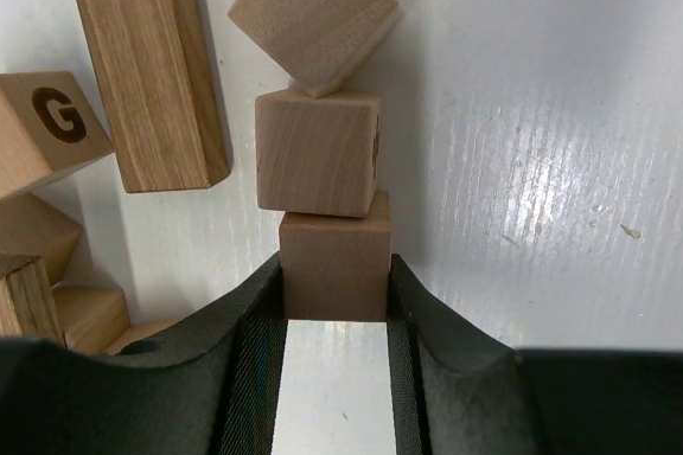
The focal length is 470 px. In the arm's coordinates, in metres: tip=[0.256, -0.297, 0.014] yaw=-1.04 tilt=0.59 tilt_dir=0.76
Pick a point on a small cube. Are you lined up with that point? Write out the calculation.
Small cube: at (336, 258)
Spot straight below the gripper: (338, 263)
Gap right in the picture ≈ 0.004 m
Gap up in the picture ≈ 0.010 m
Picture right, in the arm's axes = (cos(yaw), sin(yaw)) = (cos(-1.04), sin(-1.04)) = (0.506, -0.862)
Picture up, in the arm's axes = (-sin(yaw), cos(yaw)) = (0.862, 0.506)
Move = gap right × picture right + gap up × picture up = 0.004 × (0.506, -0.862) + 0.010 × (0.862, 0.506) = (0.011, 0.002) m
New position = tip + move = (0.256, -0.297) + (0.011, 0.002) = (0.267, -0.295) m
Length of the move = √(0.011² + 0.002²) = 0.011 m
Lined up (within 0.02 m)? 0.011 < 0.02, so yes
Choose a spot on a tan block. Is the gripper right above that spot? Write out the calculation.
Tan block: at (314, 8)
Spot straight below the gripper: (338, 263)
Gap right in the picture ≈ -0.001 m
Gap up in the picture ≈ 0.074 m
Picture right, in the arm's axes = (cos(yaw), sin(yaw)) = (cos(-1.04), sin(-1.04)) = (0.506, -0.862)
Picture up, in the arm's axes = (-sin(yaw), cos(yaw)) = (0.862, 0.506)
Move = gap right × picture right + gap up × picture up = -0.001 × (0.506, -0.862) + 0.074 × (0.862, 0.506) = (0.063, 0.038) m
New position = tip + move = (0.256, -0.297) + (0.063, 0.038) = (0.319, -0.259) m
Length of the move = √(0.063² + 0.038²) = 0.074 m
Lined up (within 0.02 m)? 0.074 ≥ 0.02, so no
